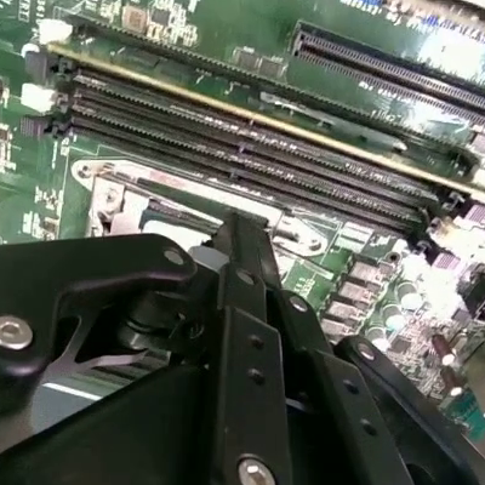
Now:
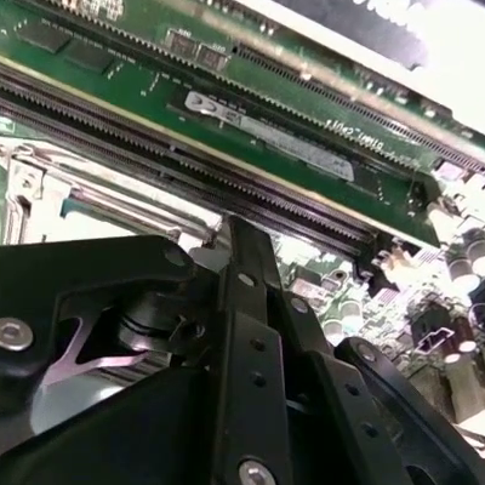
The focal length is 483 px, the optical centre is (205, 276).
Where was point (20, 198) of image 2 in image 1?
[101, 214]
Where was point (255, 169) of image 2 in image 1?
[328, 140]
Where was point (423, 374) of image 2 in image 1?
[482, 351]
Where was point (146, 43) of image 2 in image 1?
[216, 62]
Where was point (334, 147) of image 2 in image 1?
[382, 129]
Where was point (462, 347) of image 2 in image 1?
out of view
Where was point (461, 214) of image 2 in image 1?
out of view
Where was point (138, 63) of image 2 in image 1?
[214, 75]
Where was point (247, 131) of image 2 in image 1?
[313, 117]
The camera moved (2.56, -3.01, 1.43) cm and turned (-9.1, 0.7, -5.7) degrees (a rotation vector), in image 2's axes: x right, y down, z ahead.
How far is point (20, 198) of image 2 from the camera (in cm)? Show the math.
Match in image 1: (101, 214)
Lens distortion: small
Without the rotation = (101, 214) rotated by (9.1, -0.7, 5.7) degrees = (102, 123)
Disparity in x = 102 - 20 = 82 px
Pixels from centre = 102 - 205 = -103 px
Depth = (focal length * move right - pixels from centre * move ahead) / disparity = (483 * 2.56 - (-103) * 1.43) / 82 = (1236.48 - (-147.29)) / 82 = 1383.77 / 82 = 16.9 cm
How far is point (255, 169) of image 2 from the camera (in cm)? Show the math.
Match in image 1: (328, 140)
Lens distortion: small
Without the rotation = (328, 140) rotated by (9.1, -0.7, 5.7) degrees = (346, 67)
Disparity in y = 67 - 169 = -102 px
Pixels from centre = 67 - 276 = -209 px
Depth = (focal length * move down - pixels from centre * move ahead) / disparity = (483 * (-3.01) - (-209) * 1.43) / (-102) = (-1453.83 - (-298.87)) / (-102) = -1154.96 / (-102) = 11.3 cm
